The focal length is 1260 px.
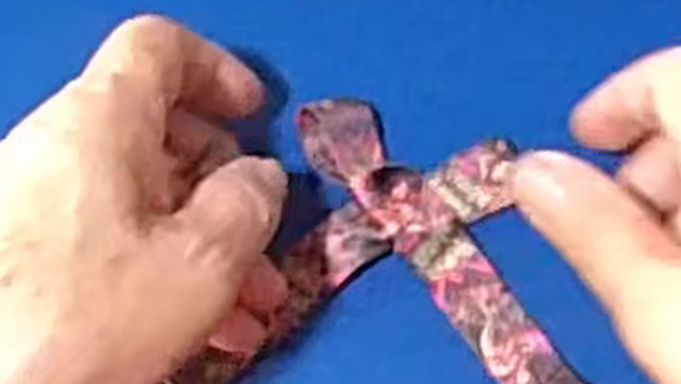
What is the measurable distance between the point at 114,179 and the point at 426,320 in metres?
0.12

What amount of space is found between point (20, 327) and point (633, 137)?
0.624 feet

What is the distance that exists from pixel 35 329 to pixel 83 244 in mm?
24

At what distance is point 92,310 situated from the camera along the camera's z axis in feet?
0.97

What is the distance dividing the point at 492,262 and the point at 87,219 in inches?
5.55

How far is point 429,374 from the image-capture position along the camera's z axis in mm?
384

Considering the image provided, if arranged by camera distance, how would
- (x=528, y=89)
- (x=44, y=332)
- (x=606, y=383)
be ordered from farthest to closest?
(x=528, y=89), (x=606, y=383), (x=44, y=332)

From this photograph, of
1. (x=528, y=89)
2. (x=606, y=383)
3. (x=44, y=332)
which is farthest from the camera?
(x=528, y=89)

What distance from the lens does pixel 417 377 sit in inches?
15.14

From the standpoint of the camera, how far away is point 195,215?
33.4 centimetres

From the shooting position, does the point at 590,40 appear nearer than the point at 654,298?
No

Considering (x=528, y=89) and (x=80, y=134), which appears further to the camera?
(x=528, y=89)

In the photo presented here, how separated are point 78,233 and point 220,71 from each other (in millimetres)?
93

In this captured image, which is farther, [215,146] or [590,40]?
[590,40]

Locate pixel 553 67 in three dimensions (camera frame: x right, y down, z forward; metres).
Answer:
(0.073, -0.043, 0.427)

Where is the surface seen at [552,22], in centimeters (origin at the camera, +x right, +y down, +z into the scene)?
(7.3, -5.8, 42.8)

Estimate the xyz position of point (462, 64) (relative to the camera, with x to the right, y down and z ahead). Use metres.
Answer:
(0.042, -0.044, 0.428)

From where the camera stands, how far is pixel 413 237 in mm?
388

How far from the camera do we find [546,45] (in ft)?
1.40

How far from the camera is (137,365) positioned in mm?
304

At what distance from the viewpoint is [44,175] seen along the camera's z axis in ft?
1.04

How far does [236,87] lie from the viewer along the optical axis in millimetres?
384

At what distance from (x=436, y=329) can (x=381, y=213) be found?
0.129 ft
